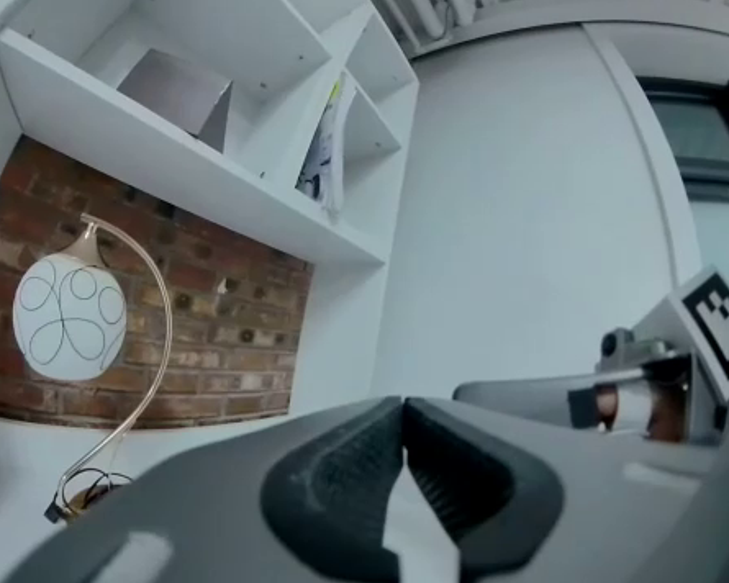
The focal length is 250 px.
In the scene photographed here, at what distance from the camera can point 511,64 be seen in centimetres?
79.2

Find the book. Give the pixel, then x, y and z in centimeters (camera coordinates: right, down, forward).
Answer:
(323, 153), at (-7.3, -23.1, 38.0)

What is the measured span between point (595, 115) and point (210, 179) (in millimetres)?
1208

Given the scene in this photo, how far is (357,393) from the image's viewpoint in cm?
53.0

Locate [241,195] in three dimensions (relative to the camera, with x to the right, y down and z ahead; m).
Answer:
(-0.179, -0.134, 0.328)

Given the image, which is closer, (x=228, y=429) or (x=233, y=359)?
(x=228, y=429)

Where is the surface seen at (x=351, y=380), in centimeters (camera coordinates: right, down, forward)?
(-3.2, 20.1, 54.5)

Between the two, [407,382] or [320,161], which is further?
[407,382]

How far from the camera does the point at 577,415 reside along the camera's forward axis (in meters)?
0.083

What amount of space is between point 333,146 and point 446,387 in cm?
70.8

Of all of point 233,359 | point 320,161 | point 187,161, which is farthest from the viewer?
point 233,359

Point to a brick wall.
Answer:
(230, 333)

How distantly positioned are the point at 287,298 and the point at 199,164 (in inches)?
18.75

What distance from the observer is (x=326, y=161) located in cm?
37.7

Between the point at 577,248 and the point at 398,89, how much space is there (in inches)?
30.11

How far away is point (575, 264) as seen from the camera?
56.1 cm

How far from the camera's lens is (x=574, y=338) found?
533 mm

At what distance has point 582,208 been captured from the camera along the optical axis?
1.858ft

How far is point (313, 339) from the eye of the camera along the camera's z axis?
636 millimetres
